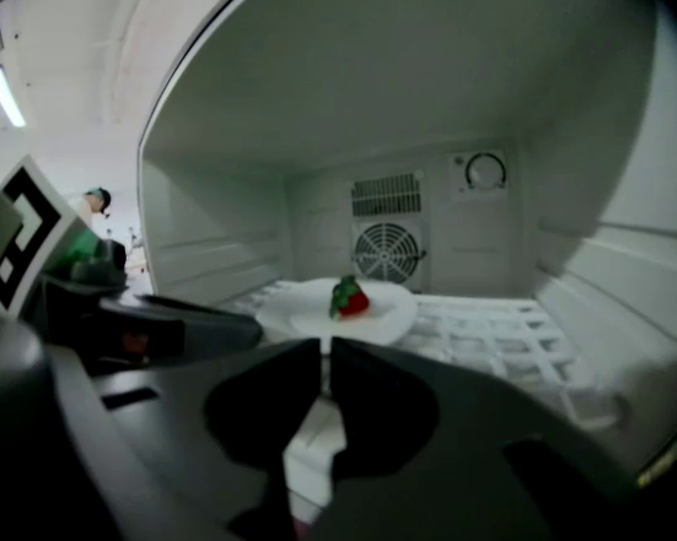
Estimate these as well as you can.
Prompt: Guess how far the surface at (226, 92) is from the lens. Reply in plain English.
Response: Measured from the camera, the surface at (226, 92) is 7.3 centimetres away.

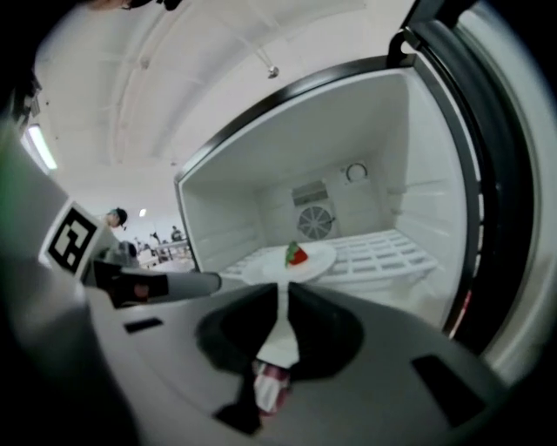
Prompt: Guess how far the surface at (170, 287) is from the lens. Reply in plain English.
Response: Measured from the camera, the surface at (170, 287) is 9.3 centimetres away.

